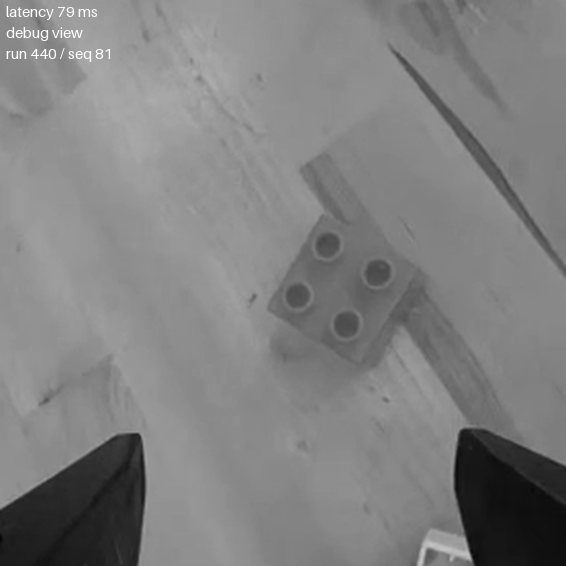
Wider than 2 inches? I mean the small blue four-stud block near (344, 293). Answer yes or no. no
